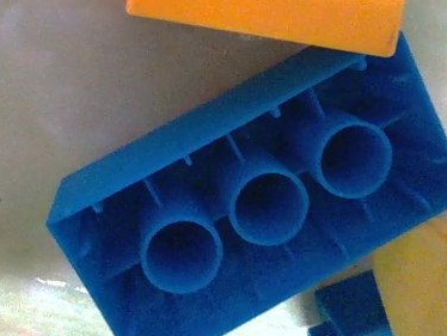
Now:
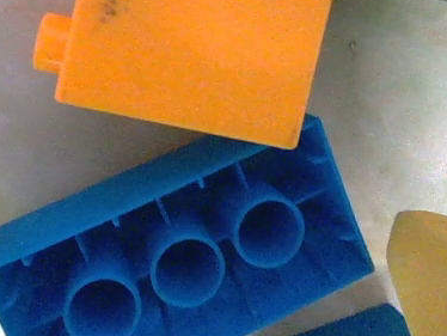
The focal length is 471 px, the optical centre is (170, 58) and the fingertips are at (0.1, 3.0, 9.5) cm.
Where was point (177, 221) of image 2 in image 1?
[251, 157]
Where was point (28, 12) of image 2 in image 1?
out of view
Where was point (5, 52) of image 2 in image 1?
out of view
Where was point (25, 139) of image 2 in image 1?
[75, 77]
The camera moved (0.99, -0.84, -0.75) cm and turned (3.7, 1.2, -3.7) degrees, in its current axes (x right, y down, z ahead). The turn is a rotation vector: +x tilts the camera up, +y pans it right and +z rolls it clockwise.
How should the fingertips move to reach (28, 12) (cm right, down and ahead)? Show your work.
In image 1: out of view, so can't triangulate
Estimated depth: about 9.7 cm
Right of the camera = (x - centre x) * depth / focal length = (28 - 170) * 9.7 / 471 = -2.9 cm
Down from the camera = (y - centre y) * depth / focal length = (12 - 58) * 9.7 / 471 = -0.9 cm
Offset = (right, down, depth) - fingertips = (-2.9, -0.9, 9.7) - (0.1, 3.0, 9.5) = (-3.0, -3.9, 0.2) cm
Between the fingers? no
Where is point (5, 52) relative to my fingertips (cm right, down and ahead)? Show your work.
In image 1: out of view, so can't triangulate
Estimated depth: about 9.7 cm
Right of the camera = (x - centre x) * depth / focal length = (5 - 170) * 9.7 / 471 = -3.4 cm
Down from the camera = (y - centre y) * depth / focal length = (52 - 58) * 9.7 / 471 = -0.1 cm
Offset = (right, down, depth) - fingertips = (-3.4, -0.1, 9.7) - (0.1, 3.0, 9.5) = (-3.5, -3.1, 0.2) cm
Between the fingers? no
